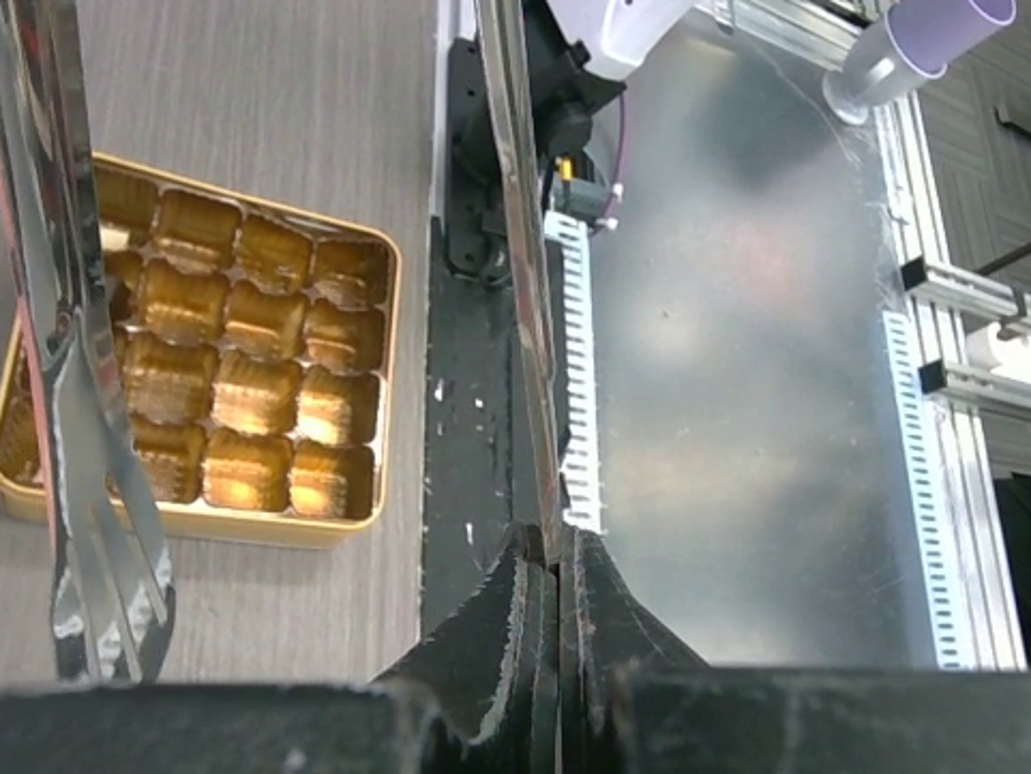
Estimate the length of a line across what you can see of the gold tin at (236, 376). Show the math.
True size ≈ 18.8 cm
Edges: (226, 539), (248, 197)
Size in the image = √((248 - 226)² + (539 - 197)²) = 343 px
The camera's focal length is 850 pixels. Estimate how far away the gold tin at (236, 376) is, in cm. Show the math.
Distance from the camera = focal length · true size / size in the image = 850 · 18.8 / 343 = 46.6 cm
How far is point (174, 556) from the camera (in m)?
0.442
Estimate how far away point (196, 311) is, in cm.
46.9
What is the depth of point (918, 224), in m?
0.902
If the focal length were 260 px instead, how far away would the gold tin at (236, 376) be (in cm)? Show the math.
Distance from the camera = focal length · true size / size in the image = 260 · 18.8 / 343 = 14.3 cm
